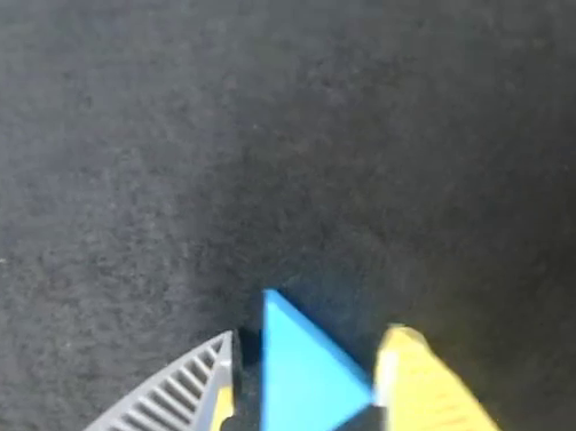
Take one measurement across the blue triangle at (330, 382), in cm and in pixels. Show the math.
Real span ~ 2.3 cm
Edges: (259, 382), (371, 383)
Span in the image = sqrt((371 - 259)**2 + (383 - 382)**2) = 112 px
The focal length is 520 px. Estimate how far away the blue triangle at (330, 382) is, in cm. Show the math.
Distance = focal length * real span / span in the image = 520 * 2.3 / 112 = 10.7 cm
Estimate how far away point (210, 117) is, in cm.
8.3
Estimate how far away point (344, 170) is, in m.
0.087
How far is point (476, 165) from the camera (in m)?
0.086
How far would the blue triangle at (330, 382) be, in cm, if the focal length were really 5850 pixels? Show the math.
Distance = focal length * real span / span in the image = 5850 * 2.3 / 112 = 120.1 cm
